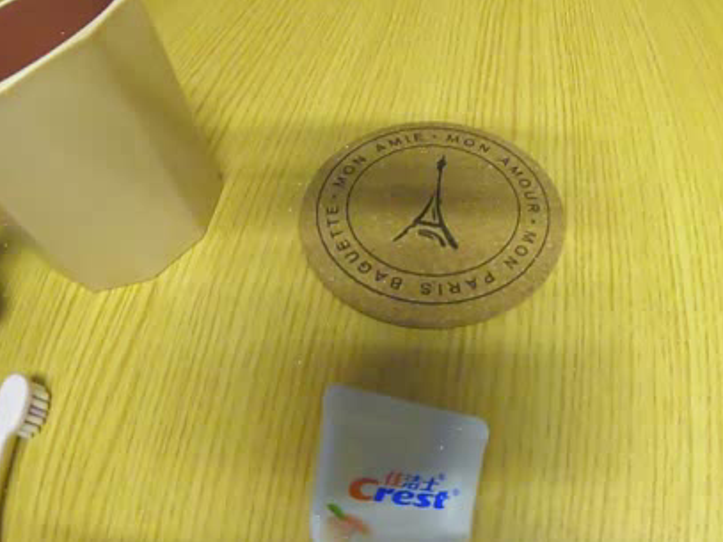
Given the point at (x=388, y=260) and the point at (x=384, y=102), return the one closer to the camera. The point at (x=388, y=260)
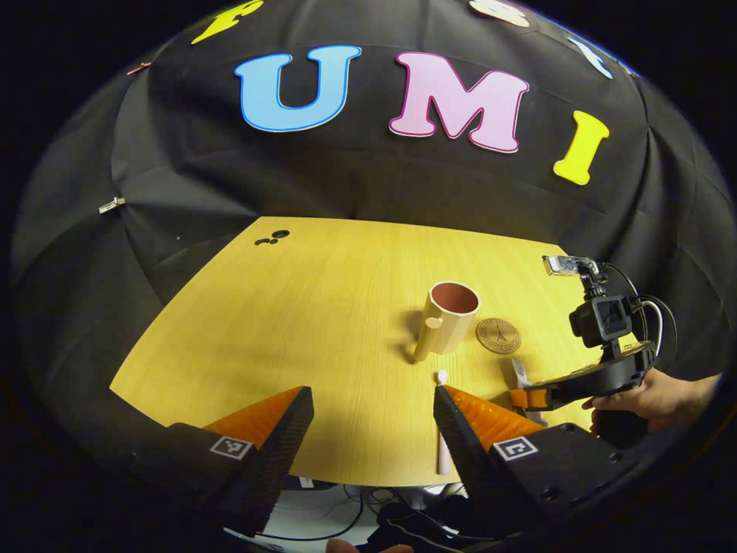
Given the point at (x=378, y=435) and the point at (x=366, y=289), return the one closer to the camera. The point at (x=378, y=435)
